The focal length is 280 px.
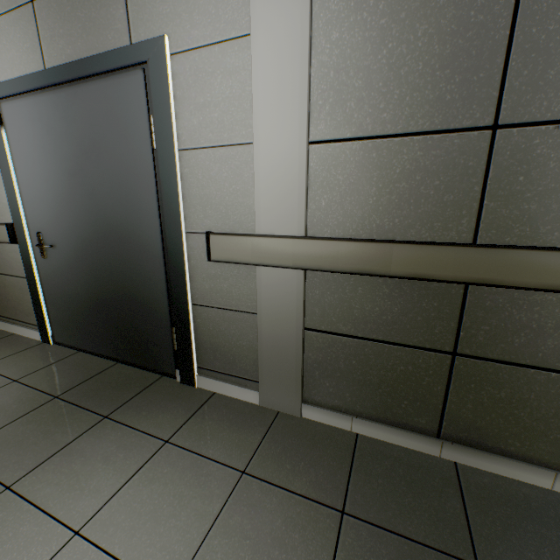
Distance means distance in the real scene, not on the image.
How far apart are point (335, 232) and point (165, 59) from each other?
1.34 meters

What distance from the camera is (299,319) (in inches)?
63.7

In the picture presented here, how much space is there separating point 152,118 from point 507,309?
212cm

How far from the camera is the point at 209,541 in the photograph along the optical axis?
113cm

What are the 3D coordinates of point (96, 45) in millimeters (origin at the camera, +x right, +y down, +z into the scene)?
(-1132, -1445, 1729)

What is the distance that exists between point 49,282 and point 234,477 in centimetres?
234

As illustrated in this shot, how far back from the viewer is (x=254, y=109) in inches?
56.2

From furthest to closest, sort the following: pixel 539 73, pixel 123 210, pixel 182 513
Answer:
pixel 123 210 > pixel 182 513 > pixel 539 73

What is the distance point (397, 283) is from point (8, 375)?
2.95 meters

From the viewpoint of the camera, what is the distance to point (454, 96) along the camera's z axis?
1137 millimetres

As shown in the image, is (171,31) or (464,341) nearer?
(464,341)

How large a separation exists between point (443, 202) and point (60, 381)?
280 centimetres

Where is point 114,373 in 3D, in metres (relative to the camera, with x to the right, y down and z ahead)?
(-1.33, 0.75, 2.25)

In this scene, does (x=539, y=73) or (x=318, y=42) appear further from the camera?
(x=318, y=42)

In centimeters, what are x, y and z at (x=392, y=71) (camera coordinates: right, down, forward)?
(48, -89, 120)

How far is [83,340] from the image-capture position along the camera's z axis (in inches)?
98.7

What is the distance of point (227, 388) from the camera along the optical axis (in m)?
1.97

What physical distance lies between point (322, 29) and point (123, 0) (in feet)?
3.98

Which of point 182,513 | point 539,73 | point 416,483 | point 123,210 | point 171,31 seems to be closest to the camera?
point 539,73

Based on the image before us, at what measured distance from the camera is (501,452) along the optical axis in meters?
1.40

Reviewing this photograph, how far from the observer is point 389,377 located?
1525 millimetres

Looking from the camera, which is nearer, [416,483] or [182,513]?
[182,513]

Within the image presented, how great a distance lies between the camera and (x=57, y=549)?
1.10m
